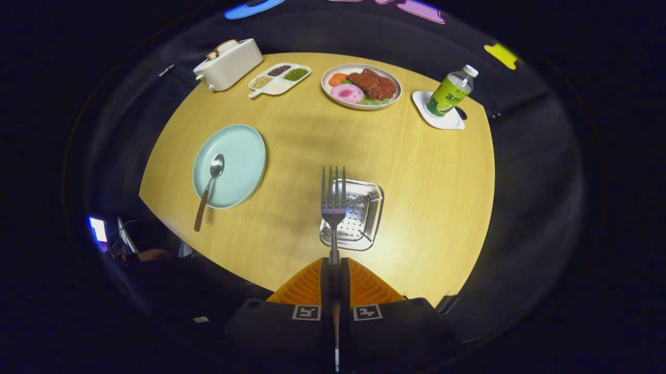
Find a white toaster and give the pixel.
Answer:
(228,63)

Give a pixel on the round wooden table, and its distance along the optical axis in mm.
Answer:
(432,208), 308 mm

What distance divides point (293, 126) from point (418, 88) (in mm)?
373

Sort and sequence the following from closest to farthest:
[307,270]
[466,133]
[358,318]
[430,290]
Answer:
[358,318] → [307,270] → [430,290] → [466,133]

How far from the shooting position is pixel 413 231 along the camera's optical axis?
302 mm

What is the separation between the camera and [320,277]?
0.10 m

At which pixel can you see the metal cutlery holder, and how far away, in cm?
[361,213], 30.8 cm

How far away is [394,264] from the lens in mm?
293

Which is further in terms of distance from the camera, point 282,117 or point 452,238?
point 282,117

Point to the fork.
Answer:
(333, 202)

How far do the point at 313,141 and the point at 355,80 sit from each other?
21.8 cm

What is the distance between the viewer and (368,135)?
0.33 metres

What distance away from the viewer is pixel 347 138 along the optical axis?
0.33m

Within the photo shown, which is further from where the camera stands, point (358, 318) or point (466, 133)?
point (466, 133)

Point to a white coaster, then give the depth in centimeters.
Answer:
(443, 121), 32.5 centimeters

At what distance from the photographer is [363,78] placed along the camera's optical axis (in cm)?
32.3

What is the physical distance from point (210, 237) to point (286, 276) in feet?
0.68

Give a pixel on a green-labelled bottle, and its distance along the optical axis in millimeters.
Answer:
(450, 91), 215 millimeters

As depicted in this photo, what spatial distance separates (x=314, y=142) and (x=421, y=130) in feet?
0.80

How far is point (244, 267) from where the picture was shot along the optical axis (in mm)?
297

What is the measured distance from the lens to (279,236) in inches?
12.07

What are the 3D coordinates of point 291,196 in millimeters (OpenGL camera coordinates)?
(-87, -5, -317)

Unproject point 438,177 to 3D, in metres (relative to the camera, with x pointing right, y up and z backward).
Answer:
(0.216, 0.040, -0.317)
